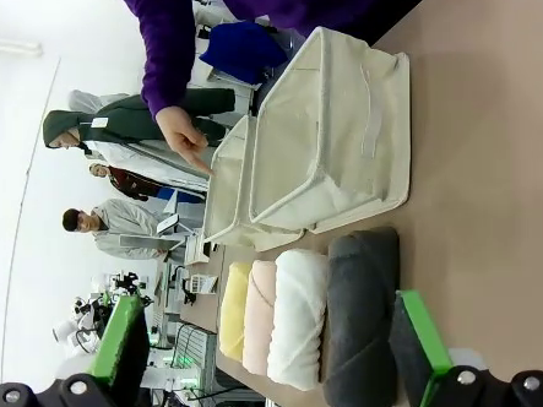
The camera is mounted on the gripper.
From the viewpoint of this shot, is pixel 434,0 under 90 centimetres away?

Yes.

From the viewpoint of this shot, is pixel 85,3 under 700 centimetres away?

Yes.

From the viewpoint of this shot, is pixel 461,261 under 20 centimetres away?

No.

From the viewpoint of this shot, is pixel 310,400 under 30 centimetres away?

No.

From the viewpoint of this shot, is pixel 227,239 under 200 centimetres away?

Yes.

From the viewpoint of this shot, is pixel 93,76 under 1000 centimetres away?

Yes.

